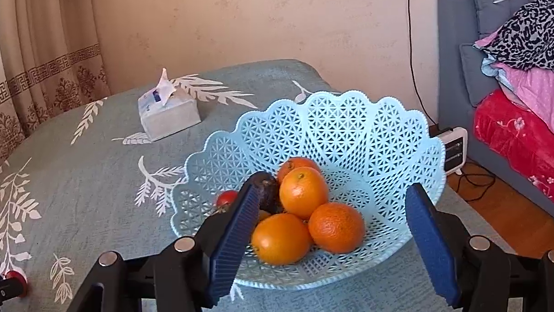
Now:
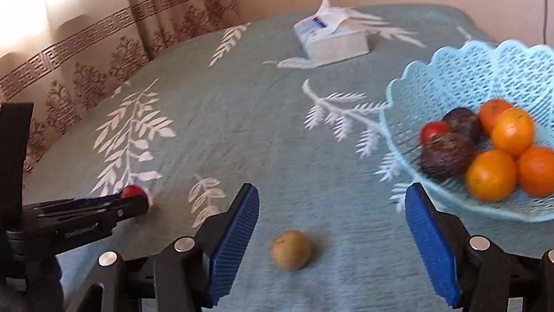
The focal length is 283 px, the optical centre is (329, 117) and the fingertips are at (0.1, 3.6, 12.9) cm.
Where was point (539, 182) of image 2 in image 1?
[329, 241]
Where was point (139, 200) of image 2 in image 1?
[15, 282]
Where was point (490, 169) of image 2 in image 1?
[271, 235]
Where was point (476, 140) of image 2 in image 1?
[271, 204]
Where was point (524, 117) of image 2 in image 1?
[308, 175]
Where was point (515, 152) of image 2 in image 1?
[302, 213]
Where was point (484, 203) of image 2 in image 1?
[276, 268]
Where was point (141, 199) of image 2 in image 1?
[16, 281]
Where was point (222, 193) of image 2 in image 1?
[72, 271]
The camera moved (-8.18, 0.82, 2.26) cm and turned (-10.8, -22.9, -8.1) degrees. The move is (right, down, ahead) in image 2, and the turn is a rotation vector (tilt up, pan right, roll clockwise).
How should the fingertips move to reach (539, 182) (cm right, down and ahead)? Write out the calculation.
Match in image 1: (329, 241)
Lens distortion: too large to triangulate
Estimated depth ≈ 15.0 cm
Right of the camera ≈ 14.4 cm
Down from the camera ≈ 4.4 cm
Offset = (right, down, depth) − fingertips = (14.4, 4.4, 15.0) − (0.1, 3.6, 12.9) = (14.3, 0.8, 2.1) cm
Between the fingers? no
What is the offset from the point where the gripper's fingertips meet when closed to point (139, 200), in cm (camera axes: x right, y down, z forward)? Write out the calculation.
Match in image 1: (15, 282)
Lens distortion: too large to triangulate
Estimated depth ≈ 20.6 cm
Right of the camera ≈ -17.3 cm
Down from the camera ≈ 7.5 cm
Offset = (right, down, depth) − fingertips = (-17.3, 7.5, 20.6) − (0.1, 3.6, 12.9) = (-17.4, 3.9, 7.7) cm
Between the fingers? no
